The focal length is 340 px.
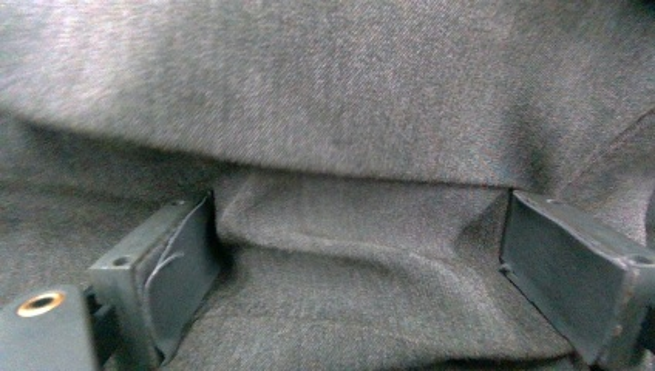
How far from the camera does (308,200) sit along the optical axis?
0.324ft

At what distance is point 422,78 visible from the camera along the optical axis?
3.39 inches

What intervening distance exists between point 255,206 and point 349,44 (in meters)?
0.051

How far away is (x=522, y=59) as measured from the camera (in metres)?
0.088

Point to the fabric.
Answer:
(346,255)

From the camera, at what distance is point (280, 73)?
8.5cm

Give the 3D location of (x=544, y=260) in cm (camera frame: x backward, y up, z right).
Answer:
(-8.6, -1.9, 5.6)

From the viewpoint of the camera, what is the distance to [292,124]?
87mm

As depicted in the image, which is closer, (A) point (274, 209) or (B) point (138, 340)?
(B) point (138, 340)

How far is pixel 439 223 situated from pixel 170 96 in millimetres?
82

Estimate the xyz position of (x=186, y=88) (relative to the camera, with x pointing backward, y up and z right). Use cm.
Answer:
(-8.5, 2.5, -3.6)

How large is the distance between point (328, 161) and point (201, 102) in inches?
1.41

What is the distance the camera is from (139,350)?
0.071m

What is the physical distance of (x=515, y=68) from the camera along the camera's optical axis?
0.089m

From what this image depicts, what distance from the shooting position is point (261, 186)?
98 millimetres

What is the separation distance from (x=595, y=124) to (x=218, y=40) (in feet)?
0.339
